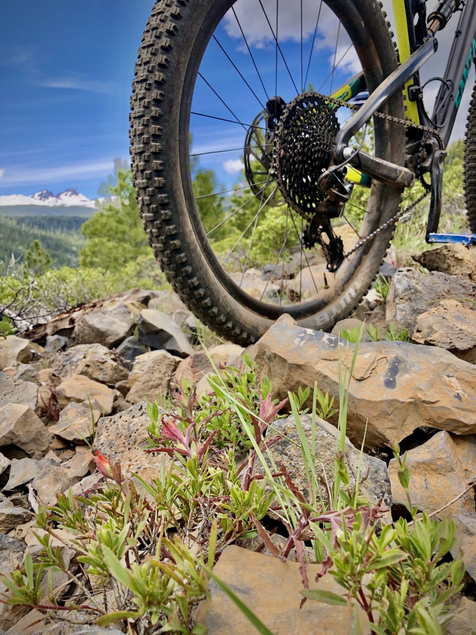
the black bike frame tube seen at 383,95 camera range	891 millimetres
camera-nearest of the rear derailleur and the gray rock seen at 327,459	the gray rock
